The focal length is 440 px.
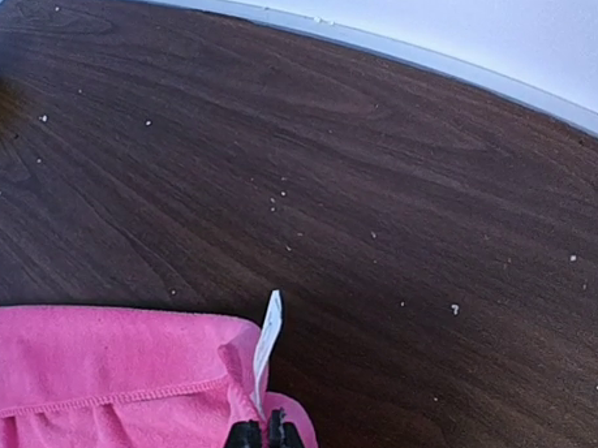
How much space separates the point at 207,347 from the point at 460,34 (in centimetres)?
29.2

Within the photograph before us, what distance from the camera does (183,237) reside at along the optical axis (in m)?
0.305

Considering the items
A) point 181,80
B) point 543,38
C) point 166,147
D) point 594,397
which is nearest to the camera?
point 594,397

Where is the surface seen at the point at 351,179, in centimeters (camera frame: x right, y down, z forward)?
(3.5, -3.0, 29.8)

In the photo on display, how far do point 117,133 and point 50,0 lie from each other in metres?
0.338

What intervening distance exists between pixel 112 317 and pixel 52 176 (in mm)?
166

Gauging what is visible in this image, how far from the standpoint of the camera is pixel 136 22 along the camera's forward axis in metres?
0.423

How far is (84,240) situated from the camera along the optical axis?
32.1cm

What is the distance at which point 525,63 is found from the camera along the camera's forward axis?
296 millimetres

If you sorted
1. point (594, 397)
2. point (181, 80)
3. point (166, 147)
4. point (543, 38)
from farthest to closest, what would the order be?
point (181, 80) → point (166, 147) → point (543, 38) → point (594, 397)

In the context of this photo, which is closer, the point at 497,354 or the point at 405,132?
the point at 497,354

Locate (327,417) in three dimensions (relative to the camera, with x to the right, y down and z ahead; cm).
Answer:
(1.8, 11.2, 24.0)

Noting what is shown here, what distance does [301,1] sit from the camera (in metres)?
0.370

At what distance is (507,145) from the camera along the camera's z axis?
11.26 inches

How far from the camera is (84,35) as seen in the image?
43.7 centimetres

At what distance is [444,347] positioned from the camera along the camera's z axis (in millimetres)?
244

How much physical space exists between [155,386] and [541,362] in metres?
0.233

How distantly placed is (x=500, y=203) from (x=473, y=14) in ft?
0.463

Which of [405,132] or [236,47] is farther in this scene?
[236,47]

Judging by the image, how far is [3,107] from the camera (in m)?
0.421

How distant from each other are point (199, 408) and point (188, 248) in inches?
4.38

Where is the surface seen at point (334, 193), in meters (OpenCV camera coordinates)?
(0.024, -0.020, 0.297)

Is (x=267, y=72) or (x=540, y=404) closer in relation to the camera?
(x=540, y=404)
